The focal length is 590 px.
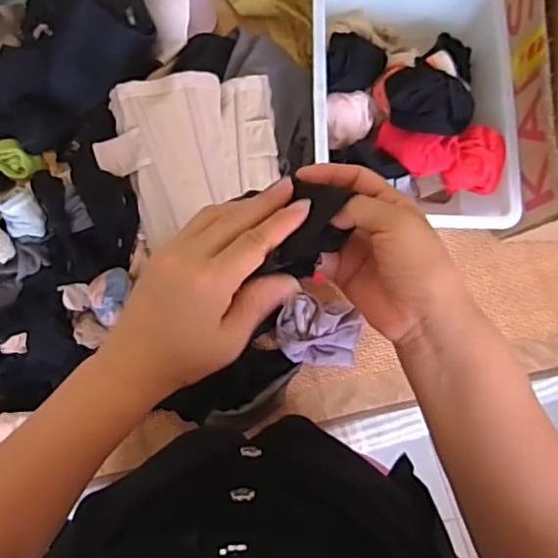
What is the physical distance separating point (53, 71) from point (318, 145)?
0.382m

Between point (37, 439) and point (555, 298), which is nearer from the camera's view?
point (37, 439)

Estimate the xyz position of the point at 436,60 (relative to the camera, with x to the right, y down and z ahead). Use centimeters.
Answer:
(21.6, -30.6, 85.1)

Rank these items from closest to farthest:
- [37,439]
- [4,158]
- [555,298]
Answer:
1. [37,439]
2. [4,158]
3. [555,298]

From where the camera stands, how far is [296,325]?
85.8cm

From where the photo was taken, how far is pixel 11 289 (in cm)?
78.9

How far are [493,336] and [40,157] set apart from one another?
0.675 meters

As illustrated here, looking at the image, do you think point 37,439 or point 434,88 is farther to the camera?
point 434,88

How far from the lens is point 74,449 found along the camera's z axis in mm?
353

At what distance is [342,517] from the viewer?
0.409 meters

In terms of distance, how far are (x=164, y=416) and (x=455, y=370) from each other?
58.3 centimetres

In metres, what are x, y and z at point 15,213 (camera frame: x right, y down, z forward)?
(-0.354, -0.088, 0.751)

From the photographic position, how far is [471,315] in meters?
0.359

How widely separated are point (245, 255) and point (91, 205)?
1.565ft

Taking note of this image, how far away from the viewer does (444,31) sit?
3.020 feet

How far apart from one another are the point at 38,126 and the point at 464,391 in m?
0.668

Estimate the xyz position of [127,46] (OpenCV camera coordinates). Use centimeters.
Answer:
(-21.7, -33.4, 81.3)

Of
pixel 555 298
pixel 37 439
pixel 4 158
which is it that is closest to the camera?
pixel 37 439

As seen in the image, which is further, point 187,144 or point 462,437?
point 187,144

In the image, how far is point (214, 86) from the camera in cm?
78.5

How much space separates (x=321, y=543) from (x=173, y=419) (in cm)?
49.7

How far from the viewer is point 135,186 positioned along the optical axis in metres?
0.798

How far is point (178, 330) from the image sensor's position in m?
0.348
